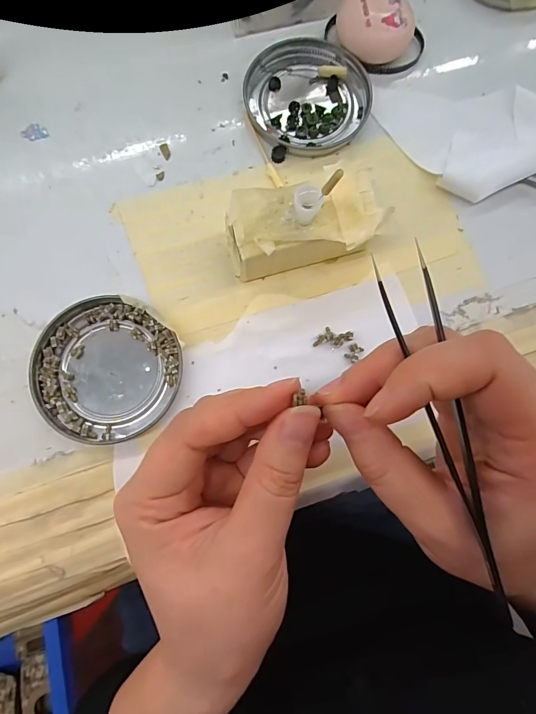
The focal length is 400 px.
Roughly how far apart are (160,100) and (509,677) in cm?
36.4

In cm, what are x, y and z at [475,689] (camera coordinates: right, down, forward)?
(9.2, 14.8, 17.8)

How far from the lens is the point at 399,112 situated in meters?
0.264

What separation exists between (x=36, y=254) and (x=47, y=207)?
0.030 m

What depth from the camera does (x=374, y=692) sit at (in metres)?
0.188

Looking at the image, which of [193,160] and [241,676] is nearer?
[241,676]

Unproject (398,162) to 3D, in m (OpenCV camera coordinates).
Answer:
(0.082, -0.123, 0.253)

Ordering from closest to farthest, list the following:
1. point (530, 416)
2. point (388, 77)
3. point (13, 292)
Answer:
point (530, 416)
point (13, 292)
point (388, 77)

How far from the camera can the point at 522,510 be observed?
133 millimetres

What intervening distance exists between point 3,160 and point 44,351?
0.422 feet

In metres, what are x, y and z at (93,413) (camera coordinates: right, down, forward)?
(-0.097, 0.031, 0.222)

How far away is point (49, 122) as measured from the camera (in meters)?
0.255

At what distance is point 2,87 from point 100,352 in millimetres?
190

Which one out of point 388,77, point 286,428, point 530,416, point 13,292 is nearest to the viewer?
point 530,416

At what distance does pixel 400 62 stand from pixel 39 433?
322mm

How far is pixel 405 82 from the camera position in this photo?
269 millimetres

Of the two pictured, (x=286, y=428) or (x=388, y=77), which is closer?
(x=286, y=428)

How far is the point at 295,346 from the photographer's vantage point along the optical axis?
23.1cm

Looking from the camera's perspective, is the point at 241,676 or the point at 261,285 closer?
the point at 241,676

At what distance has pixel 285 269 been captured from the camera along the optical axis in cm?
23.4

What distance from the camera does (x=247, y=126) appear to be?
0.835ft

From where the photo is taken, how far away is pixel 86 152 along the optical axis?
0.250 metres

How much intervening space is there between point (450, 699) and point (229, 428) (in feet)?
0.533
